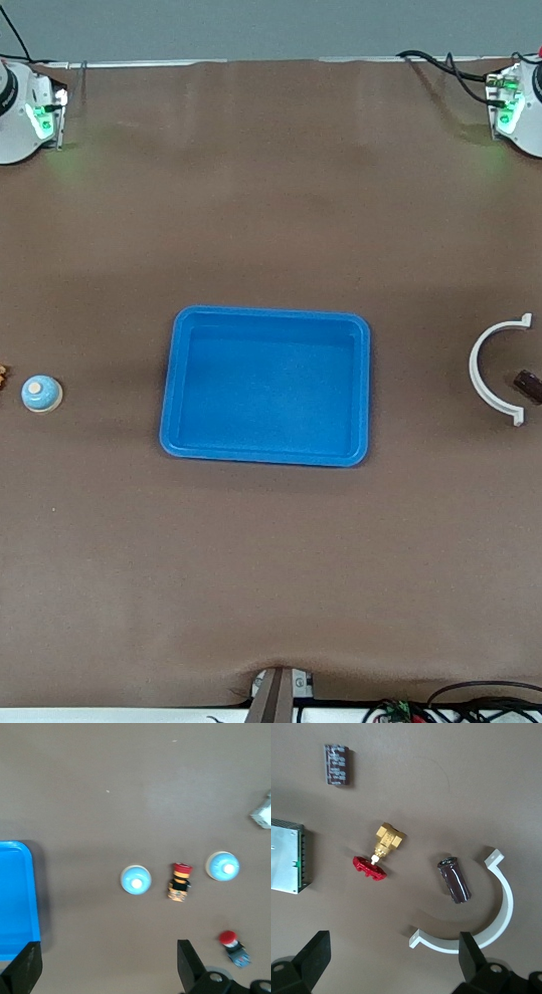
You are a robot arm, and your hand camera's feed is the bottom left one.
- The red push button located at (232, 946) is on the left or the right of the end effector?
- Right
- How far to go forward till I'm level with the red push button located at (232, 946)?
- 0.317 meters
